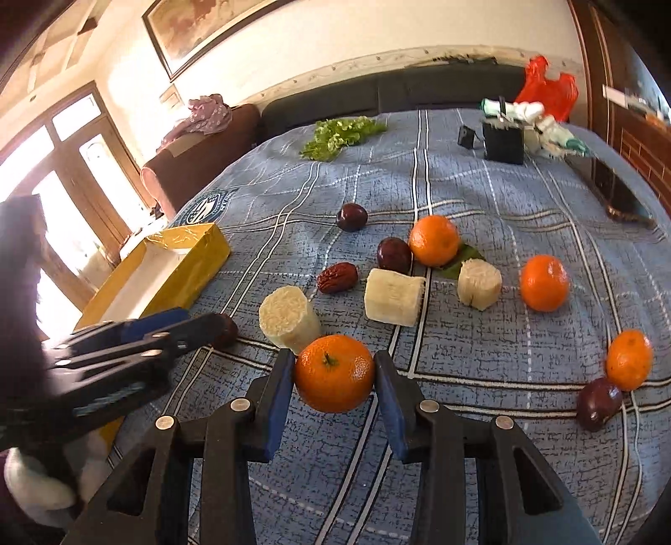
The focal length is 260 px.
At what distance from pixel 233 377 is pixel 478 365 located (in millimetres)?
159

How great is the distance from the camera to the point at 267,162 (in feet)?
1.549

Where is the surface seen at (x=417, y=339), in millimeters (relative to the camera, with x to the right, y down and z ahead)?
(51, 30, 146)

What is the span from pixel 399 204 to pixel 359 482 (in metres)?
0.231

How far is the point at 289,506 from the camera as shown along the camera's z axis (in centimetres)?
9.8

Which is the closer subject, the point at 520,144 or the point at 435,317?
the point at 435,317

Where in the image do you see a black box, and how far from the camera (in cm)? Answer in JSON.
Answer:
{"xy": [503, 142], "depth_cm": 21.8}

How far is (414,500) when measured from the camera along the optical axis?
3.37 inches

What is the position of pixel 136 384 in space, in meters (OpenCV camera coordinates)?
(-0.076, 0.037, 0.074)

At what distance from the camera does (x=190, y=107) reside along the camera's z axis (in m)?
1.074

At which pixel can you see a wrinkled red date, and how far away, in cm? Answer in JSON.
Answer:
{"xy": [337, 277], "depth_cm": 18.2}

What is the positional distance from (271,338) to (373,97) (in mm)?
1456

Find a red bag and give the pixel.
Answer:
[545, 85]

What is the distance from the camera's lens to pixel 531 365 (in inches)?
4.16

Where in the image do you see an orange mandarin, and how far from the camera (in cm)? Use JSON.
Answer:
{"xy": [333, 372], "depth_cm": 10.2}

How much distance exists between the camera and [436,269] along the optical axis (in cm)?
17.3

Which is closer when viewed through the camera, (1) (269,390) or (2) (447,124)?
(1) (269,390)

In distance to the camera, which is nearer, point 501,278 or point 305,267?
point 501,278

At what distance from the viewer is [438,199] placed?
0.211 meters

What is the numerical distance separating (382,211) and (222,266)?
7.12 inches

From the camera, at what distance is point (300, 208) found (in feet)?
0.949
